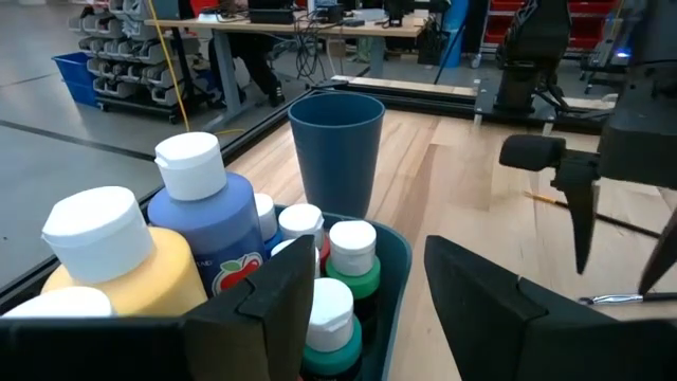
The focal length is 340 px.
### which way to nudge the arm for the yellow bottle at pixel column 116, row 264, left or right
left

